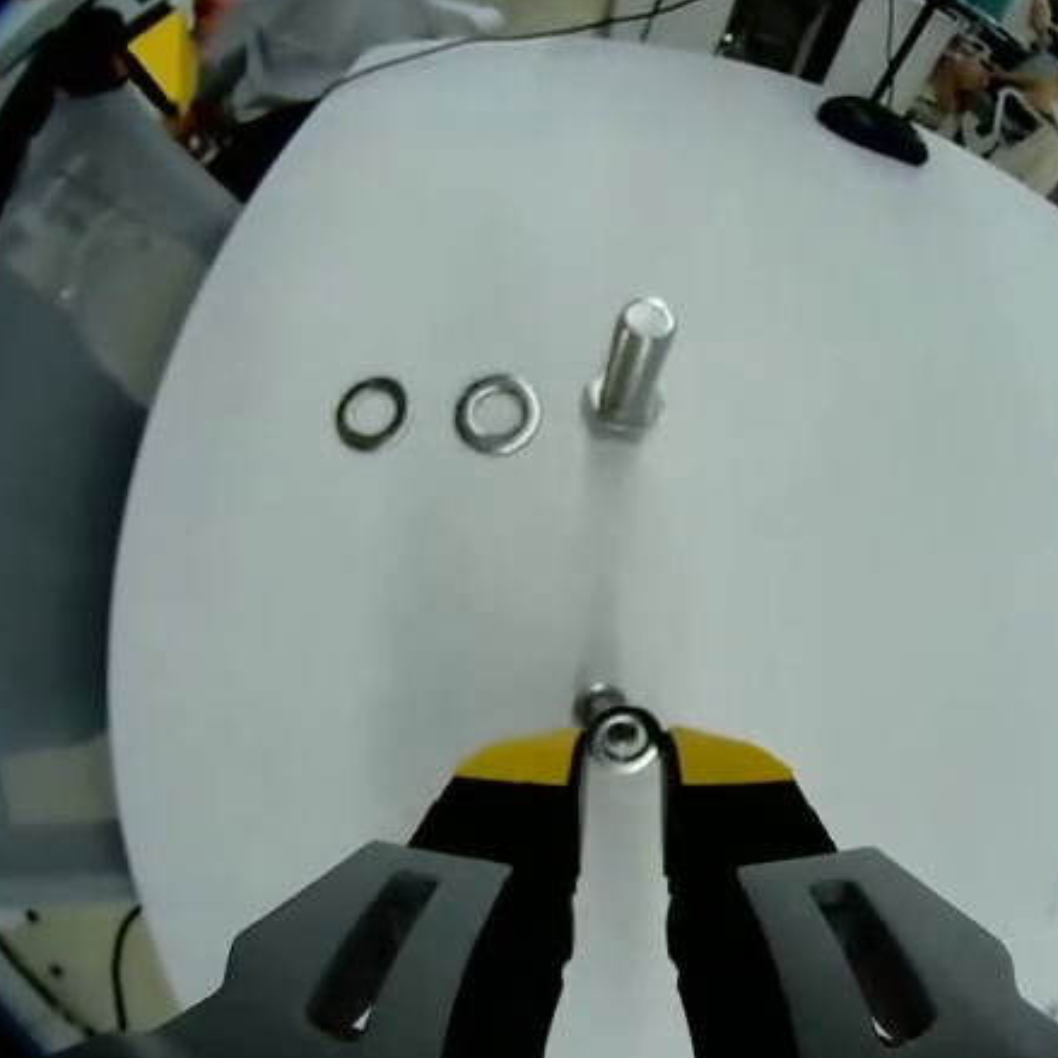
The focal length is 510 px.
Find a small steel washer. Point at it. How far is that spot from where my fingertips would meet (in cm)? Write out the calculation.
Where the fingertips would meet: pixel (622, 740), depth ≈ 12.5 cm
Small steel washer: pixel (497, 386), depth ≈ 21.0 cm
Ahead = object depth - fingertip depth = 21.0 - 12.5 = 8.5 cm
Right of the fingertips ≈ -5.1 cm
Down from the fingertips ≈ -11.3 cm
Straight-line distance = √(ahead² + right² + down²) = √(8.5² + (-5.1)² + (-11.3)²) = 15.0 cm
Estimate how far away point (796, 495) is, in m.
0.21
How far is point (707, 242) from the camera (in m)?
0.25
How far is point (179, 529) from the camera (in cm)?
17.6
